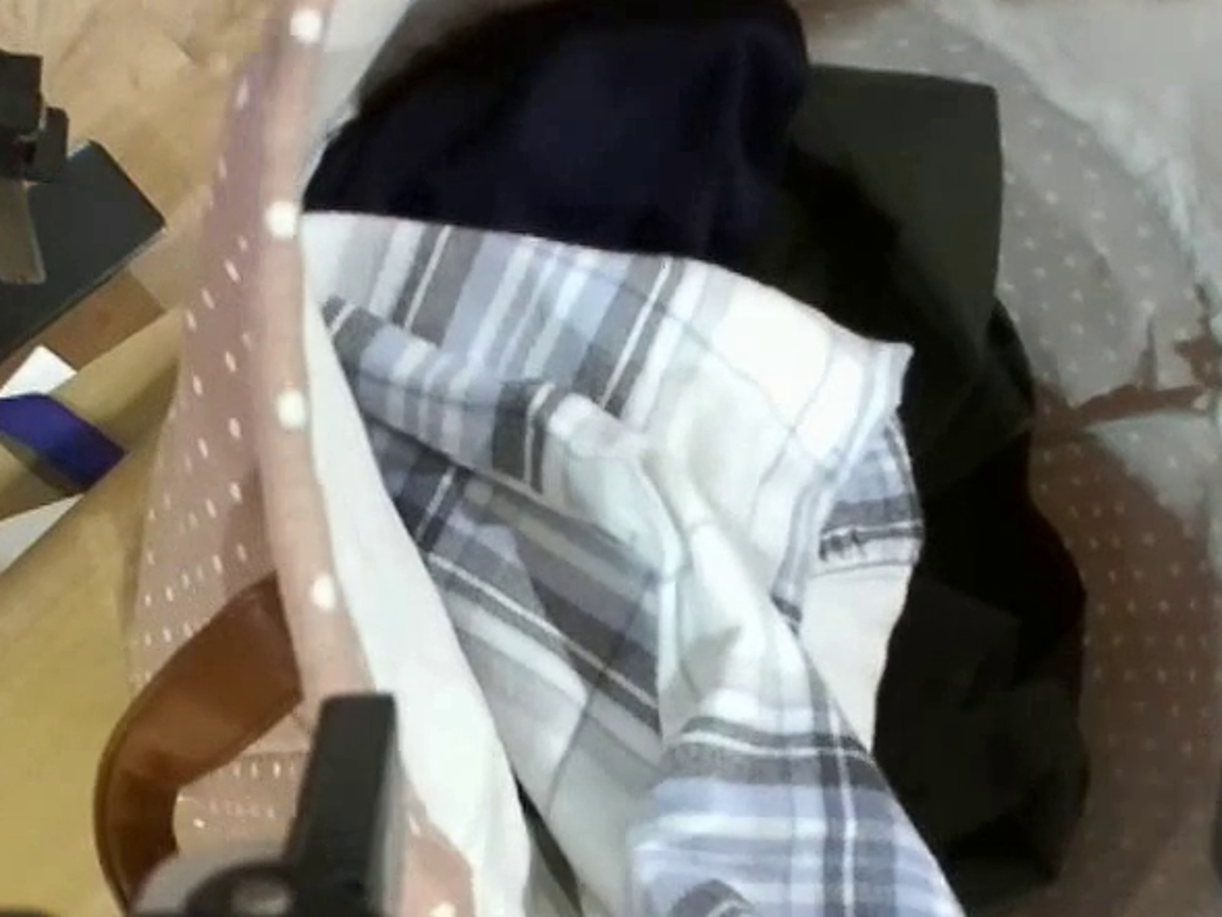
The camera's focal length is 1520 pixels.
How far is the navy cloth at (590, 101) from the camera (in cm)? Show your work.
Real size ~ 10.3 cm
Edge pixels: (398, 74), (791, 131)
Apparent size = sqrt((791 - 398)**2 + (131 - 74)**2) = 397 px
Depth = focal length * real size / apparent size = 1520 * 10.3 / 397 = 39.4 cm
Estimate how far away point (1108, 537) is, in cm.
56.7
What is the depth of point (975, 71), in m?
0.468
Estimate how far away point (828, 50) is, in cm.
48.2
